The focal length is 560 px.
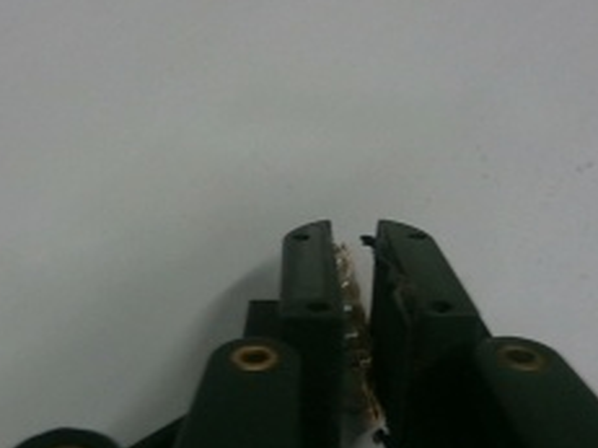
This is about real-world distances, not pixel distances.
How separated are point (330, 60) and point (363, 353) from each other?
8.6 centimetres

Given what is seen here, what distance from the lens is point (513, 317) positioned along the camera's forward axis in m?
0.111

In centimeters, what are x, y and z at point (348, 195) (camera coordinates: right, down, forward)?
(1.1, -0.6, 12.5)

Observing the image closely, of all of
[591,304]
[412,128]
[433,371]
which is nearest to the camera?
[433,371]

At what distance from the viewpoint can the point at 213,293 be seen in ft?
0.364

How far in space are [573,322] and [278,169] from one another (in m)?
0.070

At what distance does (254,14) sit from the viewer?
156 millimetres

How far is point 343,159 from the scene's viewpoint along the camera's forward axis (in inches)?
5.13

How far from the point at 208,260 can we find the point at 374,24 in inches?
3.30

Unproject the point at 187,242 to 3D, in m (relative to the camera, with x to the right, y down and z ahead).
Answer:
(-0.023, 0.004, 0.117)

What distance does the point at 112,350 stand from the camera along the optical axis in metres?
0.104

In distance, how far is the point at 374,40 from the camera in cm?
15.2

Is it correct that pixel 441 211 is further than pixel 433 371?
Yes

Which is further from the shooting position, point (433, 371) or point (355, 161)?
point (355, 161)

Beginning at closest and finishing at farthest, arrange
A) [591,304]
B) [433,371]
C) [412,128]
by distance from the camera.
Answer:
[433,371] < [591,304] < [412,128]

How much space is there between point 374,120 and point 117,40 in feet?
0.231

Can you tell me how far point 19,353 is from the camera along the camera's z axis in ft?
0.338

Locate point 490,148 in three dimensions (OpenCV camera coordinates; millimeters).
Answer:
(45, -18, 134)

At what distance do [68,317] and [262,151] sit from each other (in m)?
0.055

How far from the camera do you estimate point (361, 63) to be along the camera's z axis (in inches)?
5.80

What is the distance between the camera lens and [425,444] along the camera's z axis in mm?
78

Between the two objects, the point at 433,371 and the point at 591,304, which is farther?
the point at 591,304

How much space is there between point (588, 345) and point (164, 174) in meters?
0.095
